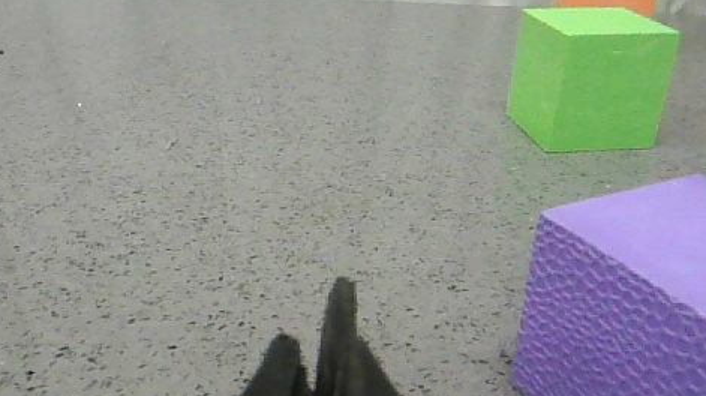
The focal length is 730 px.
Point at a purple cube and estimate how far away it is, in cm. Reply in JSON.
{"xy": [663, 332], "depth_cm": 16.6}
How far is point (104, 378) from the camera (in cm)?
22.1
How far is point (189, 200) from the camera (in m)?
0.330
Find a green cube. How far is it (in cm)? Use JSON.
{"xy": [592, 65], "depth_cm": 36.7}
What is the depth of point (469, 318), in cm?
25.2
